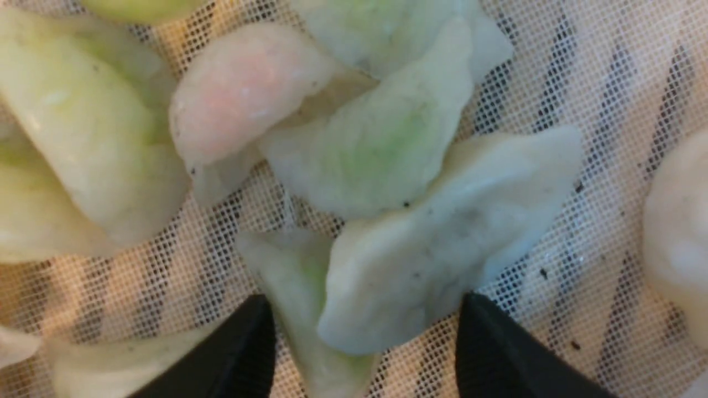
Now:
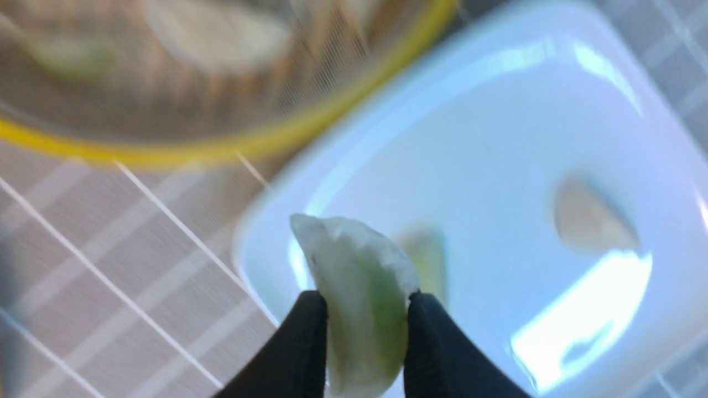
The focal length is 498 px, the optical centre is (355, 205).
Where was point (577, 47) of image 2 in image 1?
out of view
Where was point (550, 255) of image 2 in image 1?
out of view
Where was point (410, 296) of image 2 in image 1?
on the gripper
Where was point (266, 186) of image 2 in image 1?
out of view
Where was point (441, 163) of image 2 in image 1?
out of view
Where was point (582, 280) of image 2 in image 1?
out of view
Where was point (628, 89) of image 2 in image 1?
out of view
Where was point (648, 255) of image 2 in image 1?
out of view
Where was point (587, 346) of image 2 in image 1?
out of view
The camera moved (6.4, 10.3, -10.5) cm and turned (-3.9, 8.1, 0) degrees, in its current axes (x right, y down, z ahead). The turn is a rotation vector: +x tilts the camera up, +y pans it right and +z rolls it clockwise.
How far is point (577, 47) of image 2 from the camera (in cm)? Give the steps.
Match in image 1: out of view, so can't triangulate
Estimated depth ≈ 26.9 cm
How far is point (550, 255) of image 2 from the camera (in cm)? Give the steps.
Match in image 1: out of view, so can't triangulate
Estimated depth ≈ 28.6 cm
